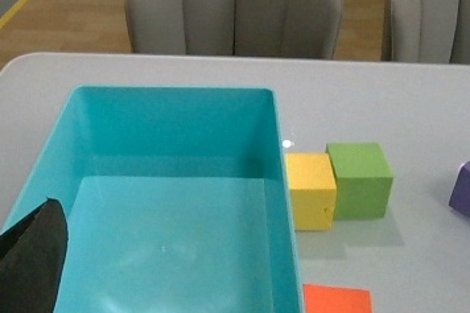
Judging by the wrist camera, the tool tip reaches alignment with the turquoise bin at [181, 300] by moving down.
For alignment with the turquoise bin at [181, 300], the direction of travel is left.
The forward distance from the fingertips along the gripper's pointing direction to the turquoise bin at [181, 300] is 10.1 in.
